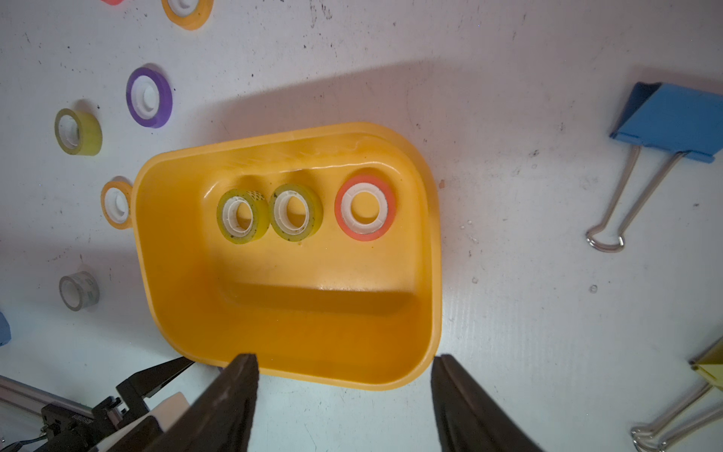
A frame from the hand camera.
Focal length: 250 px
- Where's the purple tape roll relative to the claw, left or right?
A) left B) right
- A)
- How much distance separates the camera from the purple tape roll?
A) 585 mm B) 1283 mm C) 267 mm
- C)
